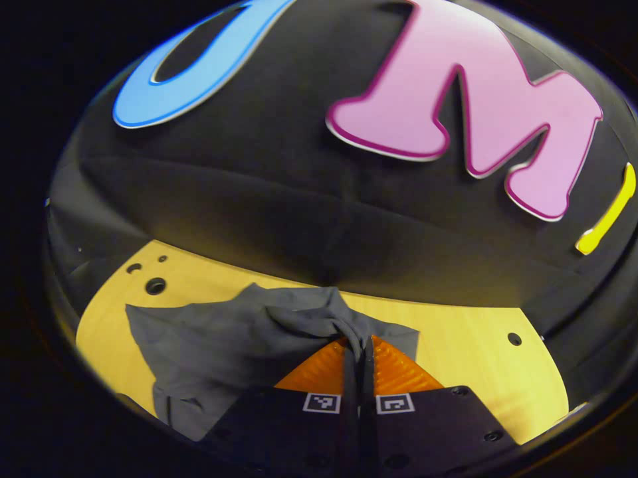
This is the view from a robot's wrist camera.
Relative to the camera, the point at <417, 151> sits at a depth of 177 mm.
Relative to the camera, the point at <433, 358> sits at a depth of 306 mm.
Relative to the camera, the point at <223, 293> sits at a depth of 387 mm.
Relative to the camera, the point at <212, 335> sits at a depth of 286 mm.
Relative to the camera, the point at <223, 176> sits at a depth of 239 mm.
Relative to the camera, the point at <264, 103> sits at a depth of 169 mm.
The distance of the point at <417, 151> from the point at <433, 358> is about 404 mm.
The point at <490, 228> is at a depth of 225 mm.
